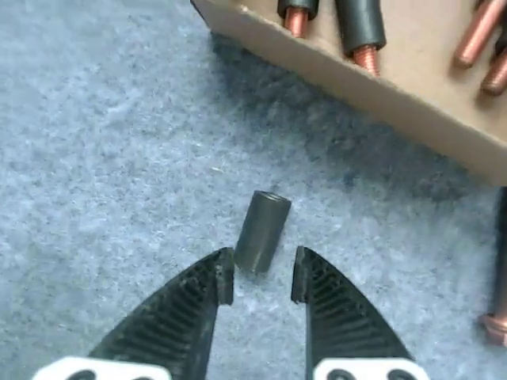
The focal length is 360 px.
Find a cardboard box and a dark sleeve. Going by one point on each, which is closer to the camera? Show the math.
Cardboard box: pixel (371, 91), depth ≈ 12.8 cm
Dark sleeve: pixel (261, 231), depth ≈ 15.6 cm
Compare the depths: 12.8 < 15.6
Answer: cardboard box
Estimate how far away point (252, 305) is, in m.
0.173
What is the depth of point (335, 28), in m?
0.162
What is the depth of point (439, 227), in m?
0.160
